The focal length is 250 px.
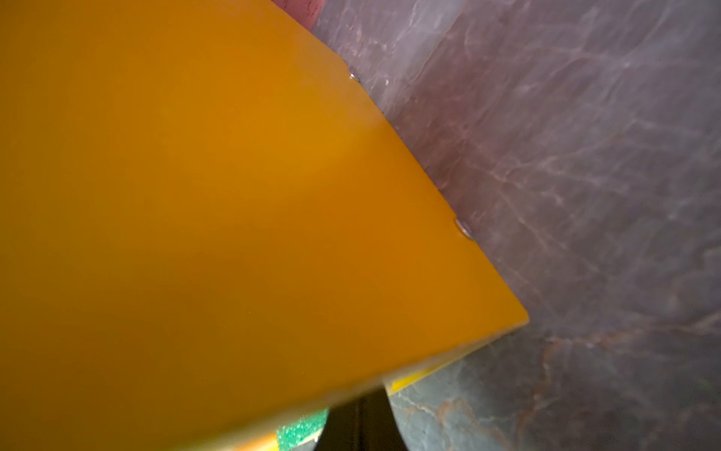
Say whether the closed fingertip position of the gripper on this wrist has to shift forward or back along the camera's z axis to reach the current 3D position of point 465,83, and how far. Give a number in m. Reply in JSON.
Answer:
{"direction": "forward", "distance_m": 0.025}

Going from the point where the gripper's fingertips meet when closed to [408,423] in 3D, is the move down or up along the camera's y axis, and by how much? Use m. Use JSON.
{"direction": "down", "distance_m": 0.035}

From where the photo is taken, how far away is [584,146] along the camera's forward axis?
3.30 inches

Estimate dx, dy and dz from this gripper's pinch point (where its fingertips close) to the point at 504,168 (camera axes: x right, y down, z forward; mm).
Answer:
(60, -69, 6)

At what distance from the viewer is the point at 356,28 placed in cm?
19.1

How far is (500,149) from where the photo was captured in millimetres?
103

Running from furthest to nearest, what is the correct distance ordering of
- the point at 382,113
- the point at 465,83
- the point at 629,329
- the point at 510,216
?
the point at 382,113 > the point at 465,83 > the point at 510,216 > the point at 629,329

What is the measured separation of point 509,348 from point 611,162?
6.6 centimetres

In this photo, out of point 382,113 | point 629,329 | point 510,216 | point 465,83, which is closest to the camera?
point 629,329

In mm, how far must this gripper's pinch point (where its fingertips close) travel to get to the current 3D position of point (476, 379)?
48

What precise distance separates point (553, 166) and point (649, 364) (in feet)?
0.191

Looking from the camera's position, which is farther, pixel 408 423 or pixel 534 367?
pixel 408 423

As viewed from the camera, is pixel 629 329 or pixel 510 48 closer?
pixel 629 329

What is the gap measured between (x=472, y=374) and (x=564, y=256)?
0.053 metres

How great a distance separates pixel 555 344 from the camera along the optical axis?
0.082 metres

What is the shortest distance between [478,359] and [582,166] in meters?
0.073

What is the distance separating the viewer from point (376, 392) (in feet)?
0.233

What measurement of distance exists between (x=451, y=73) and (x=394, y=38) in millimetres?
55

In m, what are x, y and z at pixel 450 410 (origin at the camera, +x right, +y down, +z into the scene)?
(0.038, 0.071, 0.101)

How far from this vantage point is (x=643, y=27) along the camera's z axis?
7.8 centimetres

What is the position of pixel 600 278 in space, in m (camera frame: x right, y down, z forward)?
(0.074, 0.017, 0.076)

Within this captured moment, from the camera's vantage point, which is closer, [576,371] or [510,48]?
[576,371]

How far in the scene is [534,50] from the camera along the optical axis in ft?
0.327

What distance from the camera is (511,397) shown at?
88 mm

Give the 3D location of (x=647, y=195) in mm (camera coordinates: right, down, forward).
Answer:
(83, -6, 72)

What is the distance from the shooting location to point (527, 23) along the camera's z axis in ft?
0.337

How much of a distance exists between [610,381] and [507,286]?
0.034 meters
